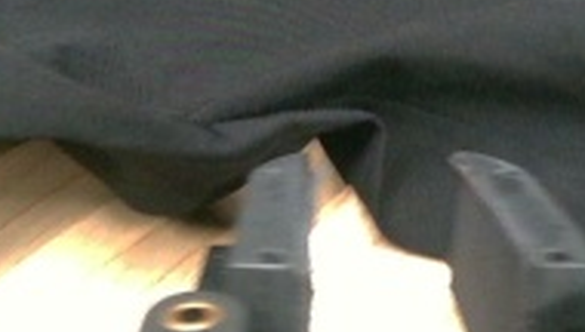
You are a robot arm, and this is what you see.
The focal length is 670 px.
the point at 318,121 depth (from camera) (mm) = 117
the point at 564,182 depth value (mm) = 127
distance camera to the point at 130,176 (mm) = 117
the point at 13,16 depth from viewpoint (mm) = 147
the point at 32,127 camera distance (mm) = 112
